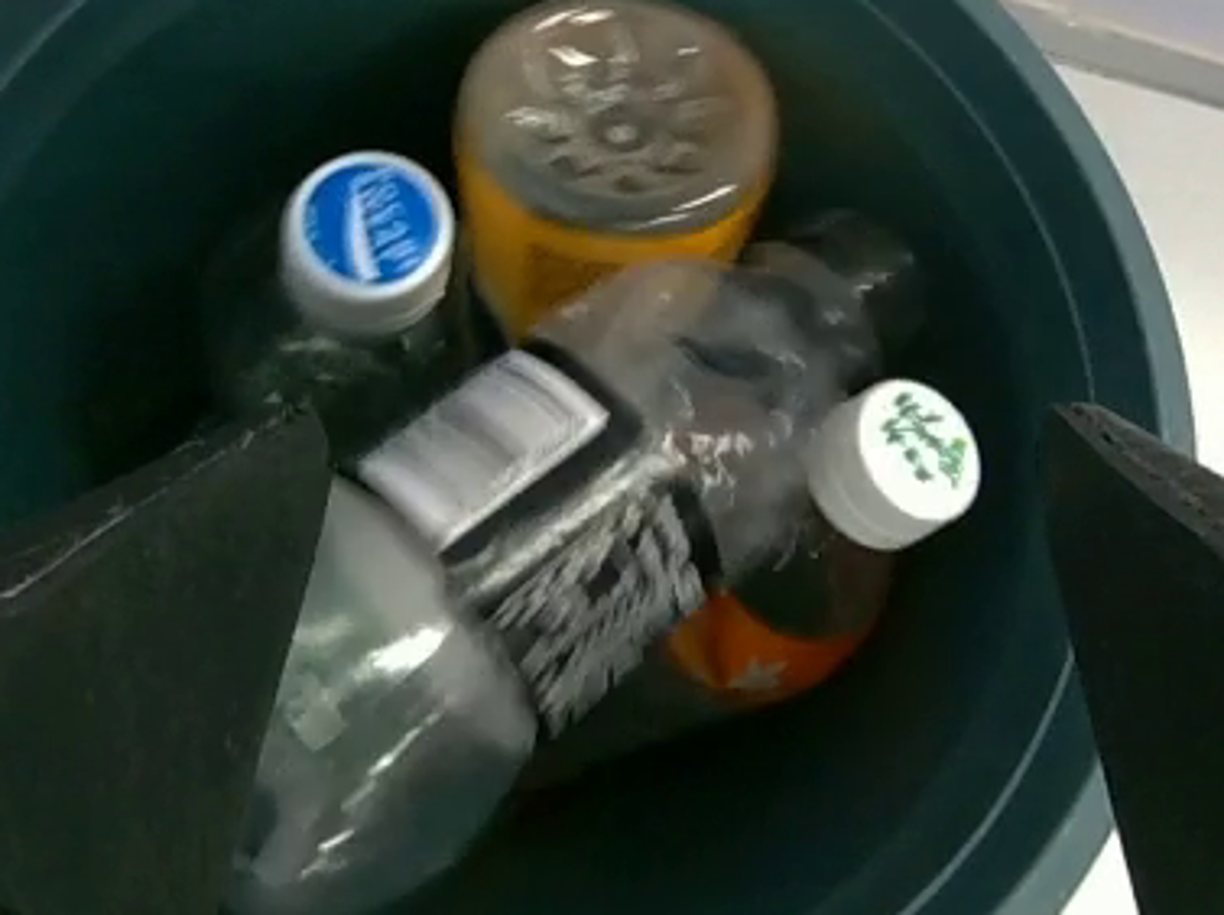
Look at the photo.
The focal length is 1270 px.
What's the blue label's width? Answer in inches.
0.9in
